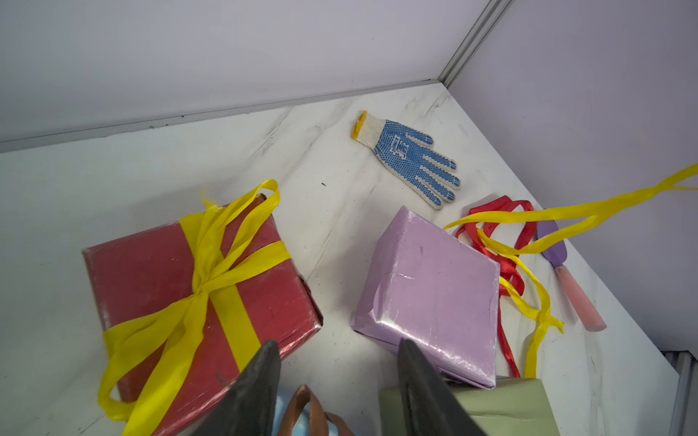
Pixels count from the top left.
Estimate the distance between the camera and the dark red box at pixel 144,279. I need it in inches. 7.1 inches
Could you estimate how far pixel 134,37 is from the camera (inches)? 10.4 inches
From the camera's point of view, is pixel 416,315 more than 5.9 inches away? yes
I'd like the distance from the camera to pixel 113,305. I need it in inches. 6.7 inches
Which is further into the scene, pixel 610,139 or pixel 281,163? pixel 610,139
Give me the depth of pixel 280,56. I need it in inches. 14.7 inches
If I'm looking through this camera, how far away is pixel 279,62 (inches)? 15.0 inches
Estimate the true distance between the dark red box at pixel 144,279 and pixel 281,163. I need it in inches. 8.6 inches
